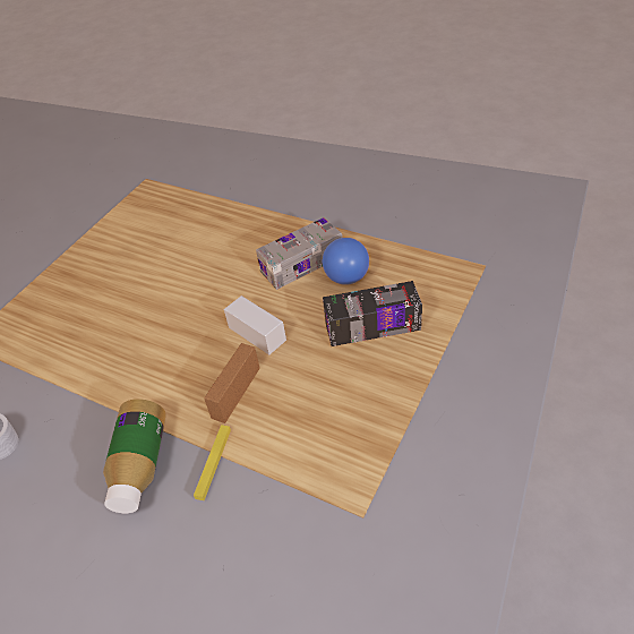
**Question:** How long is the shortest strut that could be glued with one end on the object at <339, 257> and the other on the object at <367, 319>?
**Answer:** about 4 cm

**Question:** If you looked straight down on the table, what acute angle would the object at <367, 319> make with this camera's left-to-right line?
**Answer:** about 10°

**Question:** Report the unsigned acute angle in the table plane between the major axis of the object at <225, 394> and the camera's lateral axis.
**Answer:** about 66°

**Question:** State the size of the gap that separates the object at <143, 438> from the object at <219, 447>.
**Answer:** about 4 cm

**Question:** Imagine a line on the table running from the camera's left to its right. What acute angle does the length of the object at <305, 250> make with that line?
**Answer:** about 33°

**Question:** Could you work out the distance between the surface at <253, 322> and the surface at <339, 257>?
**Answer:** about 13 cm

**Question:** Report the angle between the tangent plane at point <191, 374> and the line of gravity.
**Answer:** about 90°

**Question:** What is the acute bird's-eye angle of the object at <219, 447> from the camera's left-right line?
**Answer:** about 77°

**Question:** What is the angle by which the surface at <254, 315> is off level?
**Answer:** about 0°

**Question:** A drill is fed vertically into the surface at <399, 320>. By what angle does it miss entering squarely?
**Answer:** about 90°

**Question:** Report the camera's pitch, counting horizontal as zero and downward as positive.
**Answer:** about 46°

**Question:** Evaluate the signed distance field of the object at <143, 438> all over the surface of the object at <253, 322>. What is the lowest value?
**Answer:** about 13 cm

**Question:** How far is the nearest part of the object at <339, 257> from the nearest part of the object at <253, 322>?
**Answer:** about 9 cm

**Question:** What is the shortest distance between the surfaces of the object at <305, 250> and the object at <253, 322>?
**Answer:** about 5 cm

